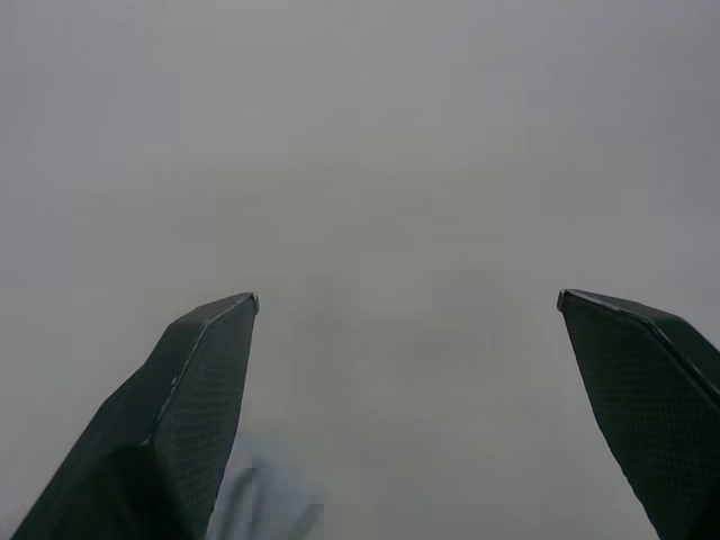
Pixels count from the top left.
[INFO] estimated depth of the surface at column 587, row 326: 8.8 cm.
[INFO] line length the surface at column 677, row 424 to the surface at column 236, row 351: 7.5 cm.
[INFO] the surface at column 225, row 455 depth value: 7.7 cm.
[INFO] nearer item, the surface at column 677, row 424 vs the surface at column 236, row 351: The surface at column 677, row 424.
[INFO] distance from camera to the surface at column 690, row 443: 6.2 cm.
